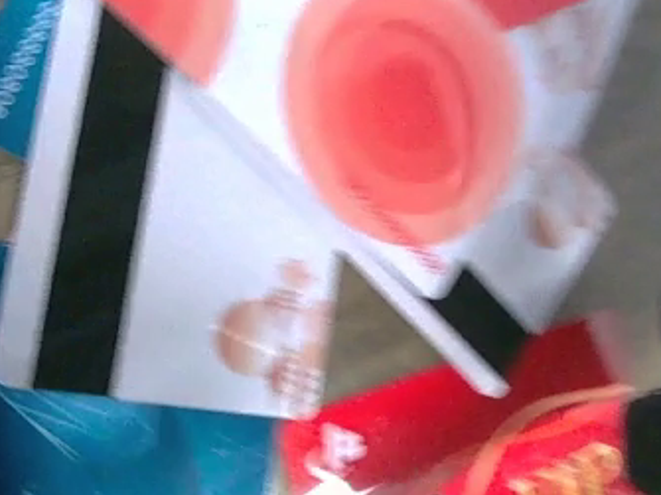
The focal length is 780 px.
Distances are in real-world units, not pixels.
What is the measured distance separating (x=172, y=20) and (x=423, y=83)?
0.162 feet

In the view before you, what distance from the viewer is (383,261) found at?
14.3 centimetres

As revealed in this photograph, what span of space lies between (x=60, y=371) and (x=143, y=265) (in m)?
0.021

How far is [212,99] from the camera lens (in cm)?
12.8

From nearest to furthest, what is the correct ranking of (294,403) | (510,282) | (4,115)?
(4,115) → (294,403) → (510,282)

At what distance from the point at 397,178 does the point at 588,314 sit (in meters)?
0.058

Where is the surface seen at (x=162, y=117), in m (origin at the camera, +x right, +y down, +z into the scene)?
(-0.027, -0.021, 0.124)

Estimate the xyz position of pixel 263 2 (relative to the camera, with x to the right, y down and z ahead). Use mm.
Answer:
(-11, -42, 133)

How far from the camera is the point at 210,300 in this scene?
127mm

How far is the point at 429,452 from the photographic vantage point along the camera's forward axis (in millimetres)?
148

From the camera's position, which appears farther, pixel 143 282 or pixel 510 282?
pixel 510 282

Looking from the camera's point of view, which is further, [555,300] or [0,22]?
[555,300]

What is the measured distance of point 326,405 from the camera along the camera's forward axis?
0.451ft

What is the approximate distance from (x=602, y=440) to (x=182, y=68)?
0.391ft

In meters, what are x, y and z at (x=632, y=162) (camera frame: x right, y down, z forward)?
(0.069, -0.019, 0.179)

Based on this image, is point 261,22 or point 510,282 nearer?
point 261,22

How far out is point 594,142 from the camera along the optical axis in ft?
0.569

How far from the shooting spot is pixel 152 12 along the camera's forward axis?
4.85 inches

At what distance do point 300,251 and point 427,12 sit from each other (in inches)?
2.10

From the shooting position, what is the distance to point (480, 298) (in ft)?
0.504

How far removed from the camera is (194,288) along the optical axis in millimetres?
126

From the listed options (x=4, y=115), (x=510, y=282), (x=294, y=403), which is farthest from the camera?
(x=510, y=282)

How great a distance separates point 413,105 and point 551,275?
0.158 feet
